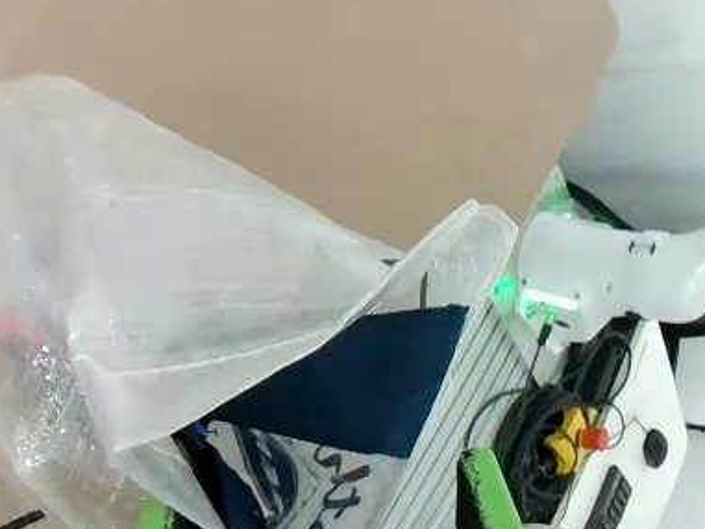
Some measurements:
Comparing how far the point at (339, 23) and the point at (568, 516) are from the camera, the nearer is the point at (339, 23).
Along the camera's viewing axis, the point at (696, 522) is 78.9 inches out.
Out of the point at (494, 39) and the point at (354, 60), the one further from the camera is the point at (494, 39).
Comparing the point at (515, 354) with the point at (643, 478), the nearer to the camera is the point at (515, 354).
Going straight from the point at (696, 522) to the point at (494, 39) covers 83.5 inches.
